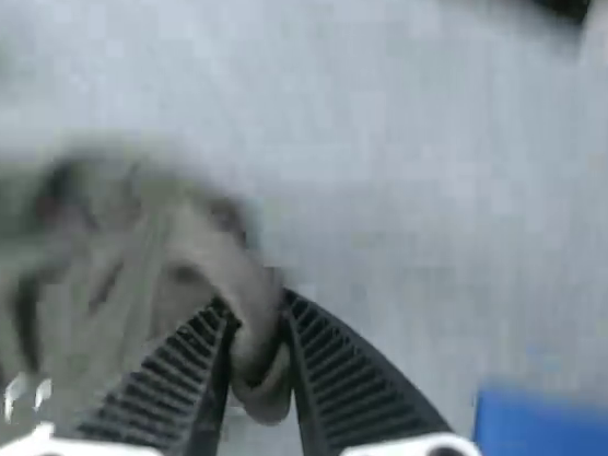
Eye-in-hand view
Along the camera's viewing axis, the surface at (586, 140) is 32 centimeters out.
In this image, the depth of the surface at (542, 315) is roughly 30 centimeters.
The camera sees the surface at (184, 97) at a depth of 30 centimeters.
